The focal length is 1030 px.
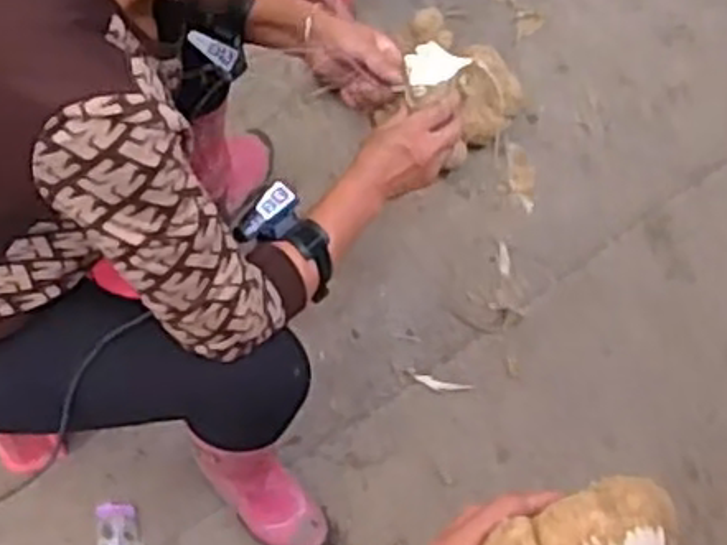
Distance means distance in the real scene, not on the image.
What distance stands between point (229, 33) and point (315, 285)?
32.3 cm

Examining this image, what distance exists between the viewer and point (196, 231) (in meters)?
0.889

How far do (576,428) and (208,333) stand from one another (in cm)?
70.6

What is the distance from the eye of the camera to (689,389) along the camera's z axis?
1.484 meters

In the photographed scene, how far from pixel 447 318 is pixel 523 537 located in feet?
3.524

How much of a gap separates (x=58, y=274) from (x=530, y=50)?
3.134 feet

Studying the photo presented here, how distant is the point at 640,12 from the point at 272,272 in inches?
40.56

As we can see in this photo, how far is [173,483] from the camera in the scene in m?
1.388

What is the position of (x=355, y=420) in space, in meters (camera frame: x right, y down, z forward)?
(-0.012, 0.210, 1.430)

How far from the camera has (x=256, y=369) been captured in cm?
102.1

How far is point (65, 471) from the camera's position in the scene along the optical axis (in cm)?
139.4

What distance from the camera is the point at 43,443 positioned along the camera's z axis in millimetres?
1406

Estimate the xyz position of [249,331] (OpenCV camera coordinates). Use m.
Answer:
(-0.105, 0.057, 0.947)

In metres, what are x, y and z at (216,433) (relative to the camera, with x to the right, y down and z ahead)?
(-0.155, 0.172, 1.076)

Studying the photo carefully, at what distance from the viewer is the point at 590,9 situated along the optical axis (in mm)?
1770

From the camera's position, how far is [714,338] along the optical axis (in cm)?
152.0

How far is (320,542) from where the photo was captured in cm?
133.3

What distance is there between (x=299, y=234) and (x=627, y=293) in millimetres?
711
